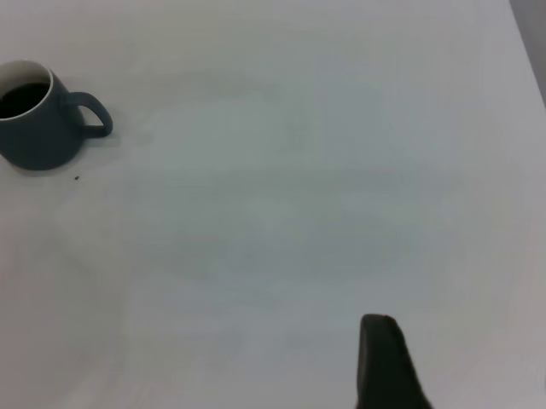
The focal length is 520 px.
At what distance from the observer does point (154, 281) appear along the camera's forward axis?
50.6cm

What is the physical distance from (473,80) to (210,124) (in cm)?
32.0

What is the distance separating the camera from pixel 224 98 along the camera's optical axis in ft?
2.02

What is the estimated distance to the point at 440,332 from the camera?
48.2 centimetres

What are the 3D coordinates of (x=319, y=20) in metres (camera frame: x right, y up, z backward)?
(0.066, 0.245, -0.679)

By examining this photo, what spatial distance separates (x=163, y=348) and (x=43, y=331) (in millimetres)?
113

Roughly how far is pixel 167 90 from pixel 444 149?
0.33 m

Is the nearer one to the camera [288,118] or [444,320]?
[444,320]

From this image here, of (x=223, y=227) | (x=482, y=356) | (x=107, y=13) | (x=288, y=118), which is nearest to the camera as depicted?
(x=482, y=356)

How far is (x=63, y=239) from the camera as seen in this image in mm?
530

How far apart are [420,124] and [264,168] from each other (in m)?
0.19

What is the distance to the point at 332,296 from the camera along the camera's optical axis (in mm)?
499

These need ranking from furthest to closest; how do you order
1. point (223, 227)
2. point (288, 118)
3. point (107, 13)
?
point (107, 13)
point (288, 118)
point (223, 227)

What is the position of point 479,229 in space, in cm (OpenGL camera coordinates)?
(21.5, -2.1, -53.4)

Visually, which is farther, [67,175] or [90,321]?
[67,175]

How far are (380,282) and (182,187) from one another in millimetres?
228

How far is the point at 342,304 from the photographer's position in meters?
0.49

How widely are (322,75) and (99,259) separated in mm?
337

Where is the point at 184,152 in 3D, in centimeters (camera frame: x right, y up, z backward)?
(-9.3, 6.4, -58.0)

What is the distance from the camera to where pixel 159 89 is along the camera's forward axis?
0.62 metres

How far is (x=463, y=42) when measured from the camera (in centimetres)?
66.1

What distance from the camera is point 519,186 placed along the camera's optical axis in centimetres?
56.0

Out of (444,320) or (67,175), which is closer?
(444,320)
